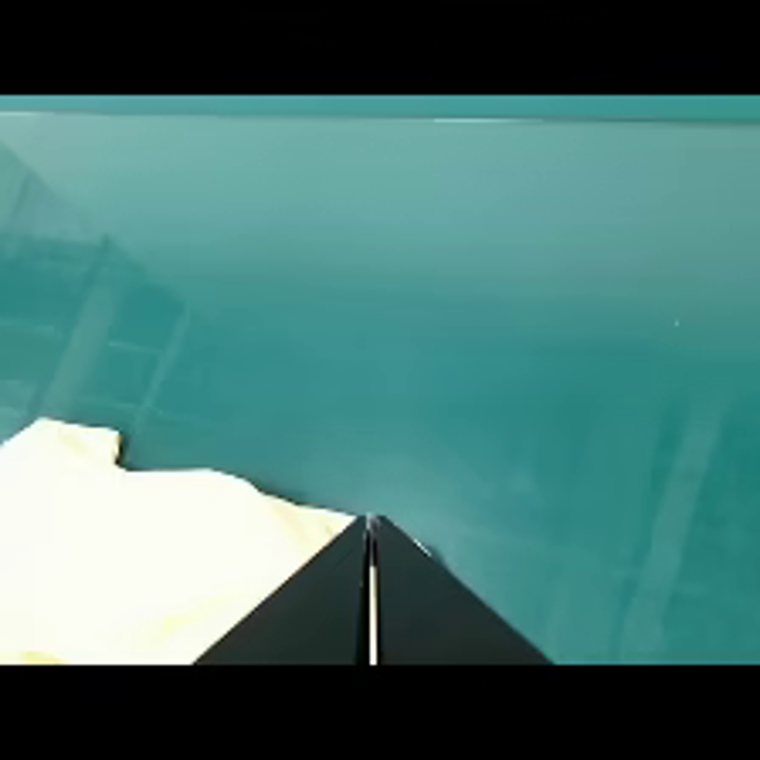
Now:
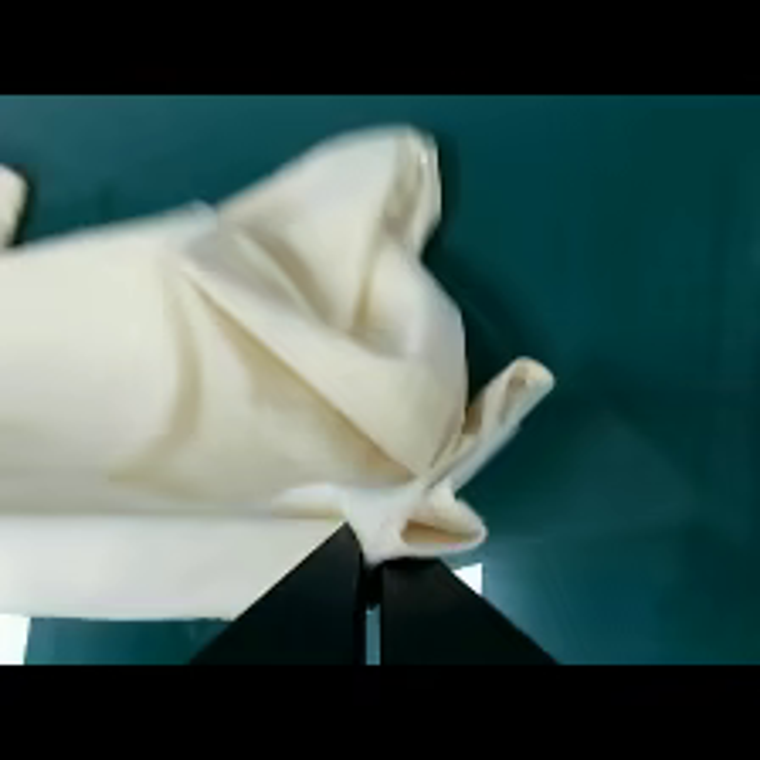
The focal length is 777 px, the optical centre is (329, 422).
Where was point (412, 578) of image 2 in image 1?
on the gripper
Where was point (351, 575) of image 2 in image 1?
on the gripper
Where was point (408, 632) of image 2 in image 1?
on the gripper
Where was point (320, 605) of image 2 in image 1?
on the gripper
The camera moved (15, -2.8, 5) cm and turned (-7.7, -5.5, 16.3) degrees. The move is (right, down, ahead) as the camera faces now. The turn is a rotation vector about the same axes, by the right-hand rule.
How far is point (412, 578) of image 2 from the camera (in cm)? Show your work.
In image 1: it moves with the camera, so can't triangulate
Depth by eye ≈ 13.2 cm
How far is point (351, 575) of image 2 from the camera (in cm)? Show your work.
In image 1: it moves with the camera, so can't triangulate
Depth by eye ≈ 13.5 cm
